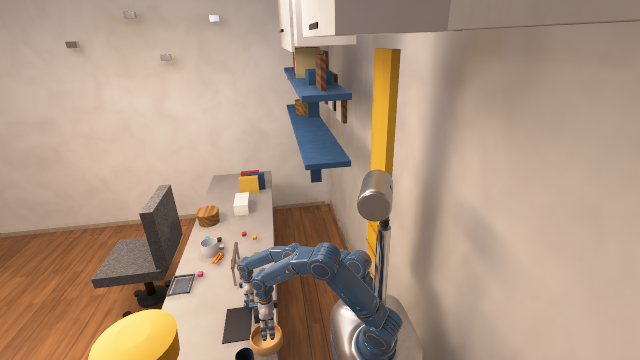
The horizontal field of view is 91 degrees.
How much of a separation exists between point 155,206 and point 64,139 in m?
2.199

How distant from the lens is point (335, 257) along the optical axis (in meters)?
1.039

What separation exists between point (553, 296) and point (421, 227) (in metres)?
0.784

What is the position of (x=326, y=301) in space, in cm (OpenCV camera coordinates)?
(5.7, 106.9, 278.5)

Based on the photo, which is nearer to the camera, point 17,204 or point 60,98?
point 60,98

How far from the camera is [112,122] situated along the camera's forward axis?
357.8cm

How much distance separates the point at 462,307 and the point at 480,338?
5.16 inches

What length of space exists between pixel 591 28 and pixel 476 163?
0.517 metres

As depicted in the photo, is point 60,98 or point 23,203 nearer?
point 60,98

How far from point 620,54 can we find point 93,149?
4.423 meters

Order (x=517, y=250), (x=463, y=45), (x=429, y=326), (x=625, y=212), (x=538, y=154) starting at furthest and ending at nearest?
(x=429, y=326)
(x=463, y=45)
(x=517, y=250)
(x=538, y=154)
(x=625, y=212)

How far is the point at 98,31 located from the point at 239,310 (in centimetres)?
322.1

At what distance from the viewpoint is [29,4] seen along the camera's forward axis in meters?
3.043

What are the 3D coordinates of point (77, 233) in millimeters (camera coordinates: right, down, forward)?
(-3004, 663, 3922)

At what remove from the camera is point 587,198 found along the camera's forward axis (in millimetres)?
730

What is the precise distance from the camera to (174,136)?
12.284ft

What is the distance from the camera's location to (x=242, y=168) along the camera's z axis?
13.226ft

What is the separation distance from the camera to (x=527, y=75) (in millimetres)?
867

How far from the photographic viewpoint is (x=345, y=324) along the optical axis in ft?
4.400

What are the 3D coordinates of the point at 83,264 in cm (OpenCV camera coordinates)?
(-251.1, 89.7, 336.2)

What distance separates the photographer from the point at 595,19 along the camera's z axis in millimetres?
288

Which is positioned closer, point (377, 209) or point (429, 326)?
point (377, 209)

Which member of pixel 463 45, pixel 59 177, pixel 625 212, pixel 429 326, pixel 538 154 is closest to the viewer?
pixel 625 212
